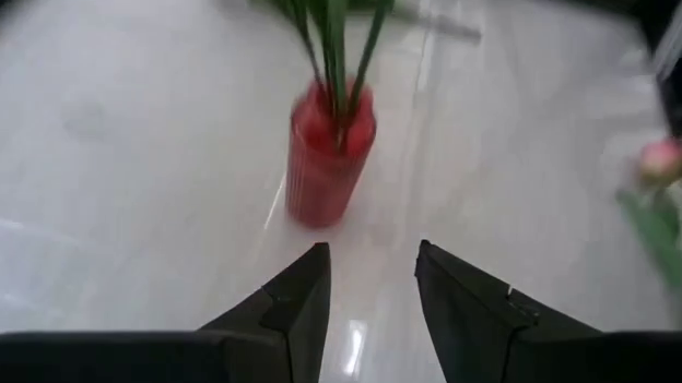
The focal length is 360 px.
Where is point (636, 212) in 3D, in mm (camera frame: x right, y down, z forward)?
(311, 22, 365)

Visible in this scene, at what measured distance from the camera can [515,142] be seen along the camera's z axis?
38.2 cm

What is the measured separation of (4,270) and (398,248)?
28.9 cm

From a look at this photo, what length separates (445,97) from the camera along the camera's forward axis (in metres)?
0.396

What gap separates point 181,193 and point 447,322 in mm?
264

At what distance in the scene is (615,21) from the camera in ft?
1.741

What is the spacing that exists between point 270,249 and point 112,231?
12.0 cm

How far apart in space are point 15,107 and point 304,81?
25.2cm

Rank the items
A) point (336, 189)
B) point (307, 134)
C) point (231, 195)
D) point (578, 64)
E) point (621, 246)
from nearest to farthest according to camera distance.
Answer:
point (307, 134) < point (336, 189) < point (231, 195) < point (621, 246) < point (578, 64)

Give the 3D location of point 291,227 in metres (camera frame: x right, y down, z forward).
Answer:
(-0.041, 0.030, 0.295)

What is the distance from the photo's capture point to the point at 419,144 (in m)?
0.358

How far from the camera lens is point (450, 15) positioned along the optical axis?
1.534ft

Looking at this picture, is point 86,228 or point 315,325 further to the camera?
point 86,228

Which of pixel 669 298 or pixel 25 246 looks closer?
pixel 25 246

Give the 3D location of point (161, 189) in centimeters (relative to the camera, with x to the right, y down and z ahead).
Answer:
(-14.8, -0.2, 29.1)

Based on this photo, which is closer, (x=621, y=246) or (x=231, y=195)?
(x=231, y=195)

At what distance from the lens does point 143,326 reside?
24.4 centimetres

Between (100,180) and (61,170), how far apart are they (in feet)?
0.101

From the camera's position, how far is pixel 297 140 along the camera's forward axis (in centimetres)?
21.3

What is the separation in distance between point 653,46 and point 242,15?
568mm

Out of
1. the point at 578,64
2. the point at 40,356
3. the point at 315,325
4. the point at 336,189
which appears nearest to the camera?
the point at 40,356

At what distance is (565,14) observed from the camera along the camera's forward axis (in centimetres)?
51.6

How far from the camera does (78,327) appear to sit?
0.779 ft
